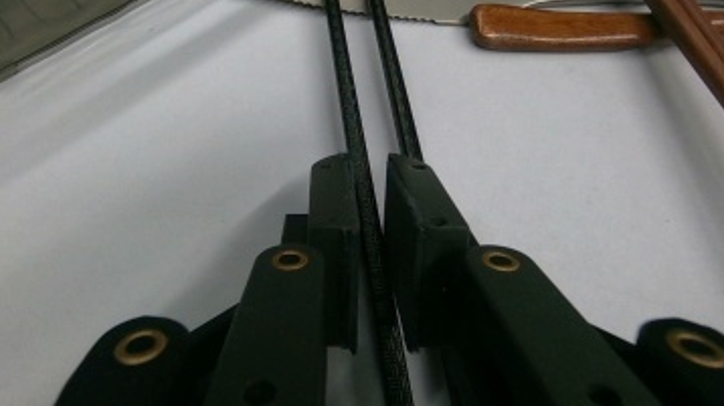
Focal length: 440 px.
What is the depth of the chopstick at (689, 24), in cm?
14.7
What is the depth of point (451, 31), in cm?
15.2
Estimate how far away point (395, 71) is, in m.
0.14
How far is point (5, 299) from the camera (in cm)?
9.8
